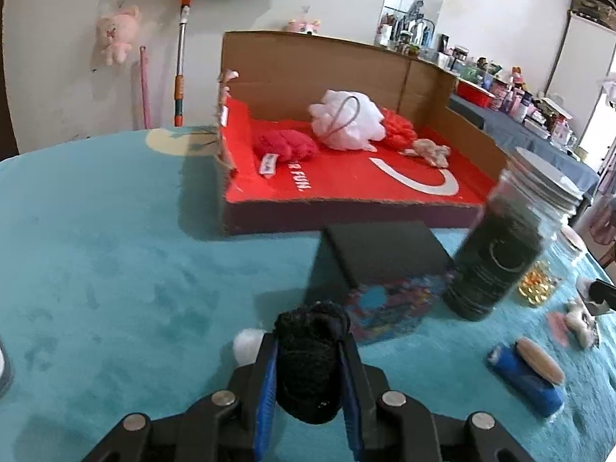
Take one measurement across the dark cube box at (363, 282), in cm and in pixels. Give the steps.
Physical size ≈ 7.6 cm
Edges: (309, 284), (447, 280)
Size in pixels = √((447 − 309)² + (284 − 280)²) = 138 px
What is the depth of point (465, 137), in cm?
38.4
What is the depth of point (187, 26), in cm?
82.1
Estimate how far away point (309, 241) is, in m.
0.239
